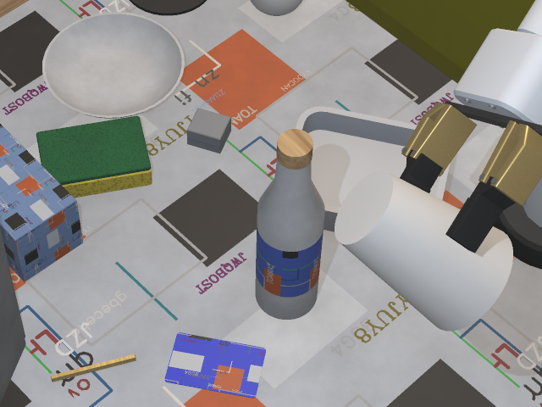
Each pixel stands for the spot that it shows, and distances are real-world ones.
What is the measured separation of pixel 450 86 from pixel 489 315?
0.290m

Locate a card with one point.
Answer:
(215, 365)

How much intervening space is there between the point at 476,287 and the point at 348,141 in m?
0.493

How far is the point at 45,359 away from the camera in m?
1.272

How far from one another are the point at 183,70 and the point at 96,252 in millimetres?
230

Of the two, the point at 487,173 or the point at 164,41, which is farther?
the point at 164,41

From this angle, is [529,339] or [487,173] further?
[529,339]

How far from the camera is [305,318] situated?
1305 millimetres

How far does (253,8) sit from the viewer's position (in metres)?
1.546

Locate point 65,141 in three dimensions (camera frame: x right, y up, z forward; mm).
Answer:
(-208, 63, 1386)

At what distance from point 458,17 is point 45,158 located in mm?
700

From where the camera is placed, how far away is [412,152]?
1021 millimetres

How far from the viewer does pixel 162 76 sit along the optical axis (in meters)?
1.471

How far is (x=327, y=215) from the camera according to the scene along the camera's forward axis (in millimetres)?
1347

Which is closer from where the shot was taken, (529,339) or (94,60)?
(529,339)

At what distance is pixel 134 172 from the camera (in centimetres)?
137.0

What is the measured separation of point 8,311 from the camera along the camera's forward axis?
120.7 centimetres

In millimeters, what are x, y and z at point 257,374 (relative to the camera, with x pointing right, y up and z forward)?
(-12, -158, 1267)
